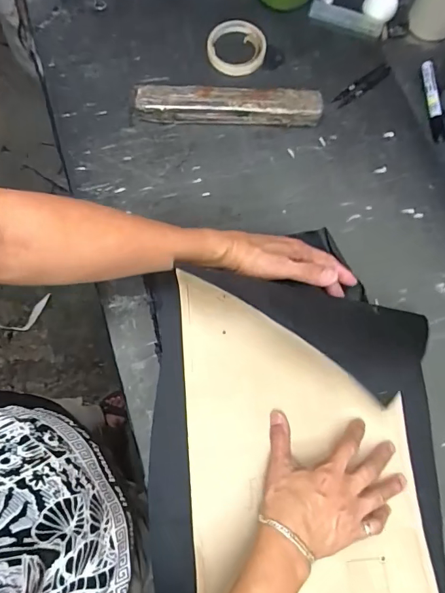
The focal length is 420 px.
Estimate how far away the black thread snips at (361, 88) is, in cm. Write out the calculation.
Edges: (333, 103), (389, 66)
Real size ≈ 9.9 cm
Apparent size = √((389 - 333)² + (103 - 66)²) = 67 px
Distance from the camera = focal length · real size / apparent size = 420 · 9.9 / 67 = 62.1 cm
